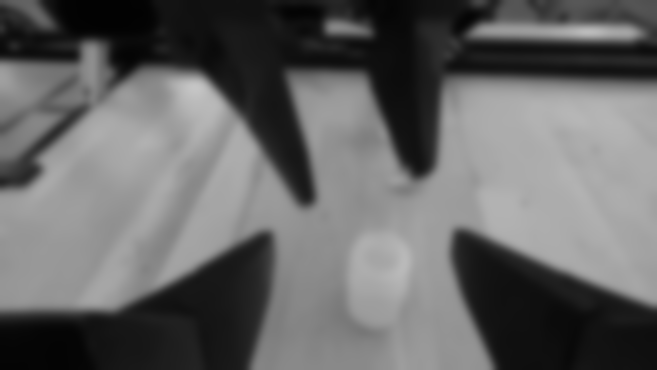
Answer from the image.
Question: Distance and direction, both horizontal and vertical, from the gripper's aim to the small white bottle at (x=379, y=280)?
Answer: Right by 0.5 inches, then down by 1.9 inches.

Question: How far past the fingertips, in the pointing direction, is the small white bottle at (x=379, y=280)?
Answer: Around 1.8 inches.

